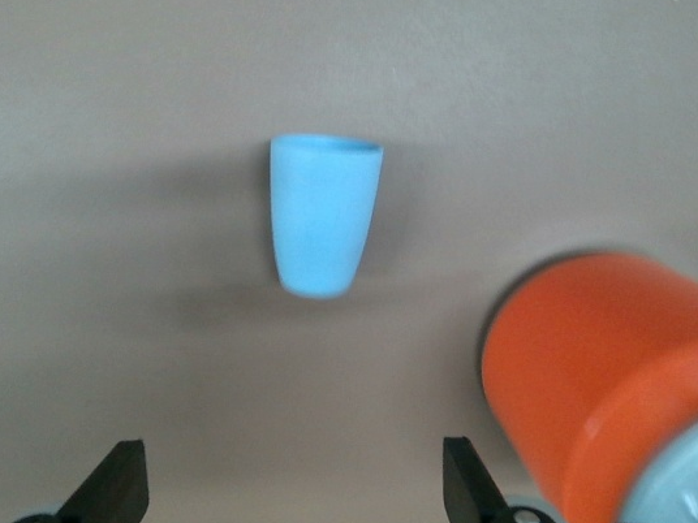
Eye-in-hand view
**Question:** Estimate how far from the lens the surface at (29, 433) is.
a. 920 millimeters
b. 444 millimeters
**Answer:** b

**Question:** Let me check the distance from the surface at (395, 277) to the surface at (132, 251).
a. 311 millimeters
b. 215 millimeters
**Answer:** b

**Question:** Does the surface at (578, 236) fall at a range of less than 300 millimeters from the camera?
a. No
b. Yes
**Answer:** a

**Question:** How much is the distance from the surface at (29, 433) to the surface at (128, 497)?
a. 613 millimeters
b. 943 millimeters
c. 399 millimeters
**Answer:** c

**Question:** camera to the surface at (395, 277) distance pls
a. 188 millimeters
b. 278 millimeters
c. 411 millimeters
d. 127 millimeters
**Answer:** c

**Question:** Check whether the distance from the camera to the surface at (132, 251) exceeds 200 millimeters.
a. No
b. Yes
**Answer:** b

